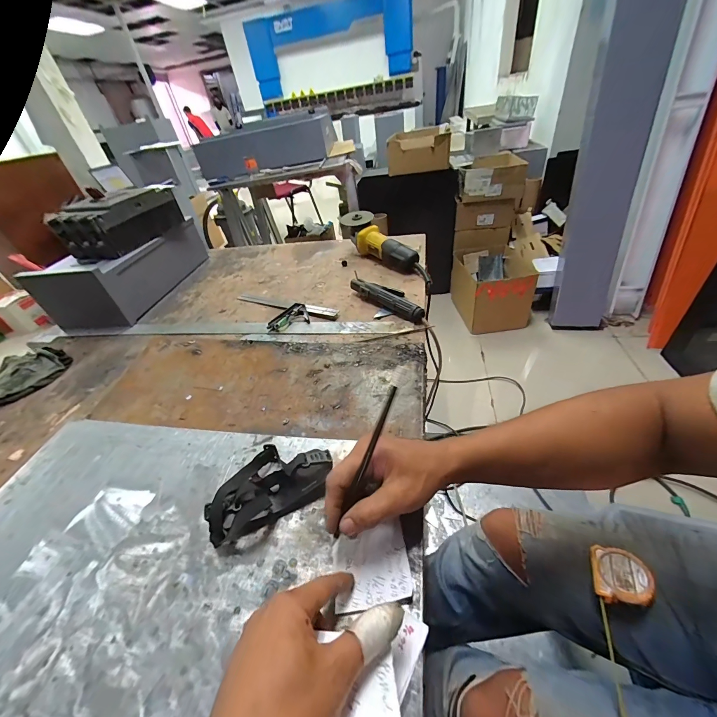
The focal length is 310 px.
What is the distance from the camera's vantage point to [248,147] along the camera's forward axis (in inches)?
57.06

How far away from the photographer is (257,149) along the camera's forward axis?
1.46m

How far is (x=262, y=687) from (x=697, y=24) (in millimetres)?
2261

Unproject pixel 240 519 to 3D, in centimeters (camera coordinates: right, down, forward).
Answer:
(-12.7, 17.2, 33.2)

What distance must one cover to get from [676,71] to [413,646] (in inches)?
87.17

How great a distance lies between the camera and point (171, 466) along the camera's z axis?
16.14 inches

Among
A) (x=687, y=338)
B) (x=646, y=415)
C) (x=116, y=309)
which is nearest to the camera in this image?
(x=646, y=415)

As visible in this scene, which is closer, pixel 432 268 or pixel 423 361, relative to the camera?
pixel 423 361

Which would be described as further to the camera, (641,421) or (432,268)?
(432,268)

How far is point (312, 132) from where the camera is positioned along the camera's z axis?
1391 millimetres

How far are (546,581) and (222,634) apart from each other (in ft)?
1.33

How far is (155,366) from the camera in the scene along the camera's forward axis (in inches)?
22.28

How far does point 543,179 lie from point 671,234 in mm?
704

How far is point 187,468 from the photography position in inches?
16.01

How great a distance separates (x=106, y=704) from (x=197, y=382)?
0.38 m

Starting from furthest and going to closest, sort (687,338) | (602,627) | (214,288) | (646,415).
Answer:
(687,338) → (214,288) → (602,627) → (646,415)

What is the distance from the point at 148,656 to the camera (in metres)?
0.27

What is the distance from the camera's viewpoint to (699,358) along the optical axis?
4.288 ft

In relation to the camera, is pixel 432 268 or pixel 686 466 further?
pixel 432 268

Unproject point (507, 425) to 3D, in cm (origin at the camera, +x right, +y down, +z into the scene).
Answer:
(16.0, 7.2, 33.3)

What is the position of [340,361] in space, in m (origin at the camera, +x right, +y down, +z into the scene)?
(-0.031, 0.005, 0.531)

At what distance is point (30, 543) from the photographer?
35.0 cm

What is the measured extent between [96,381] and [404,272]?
701 millimetres
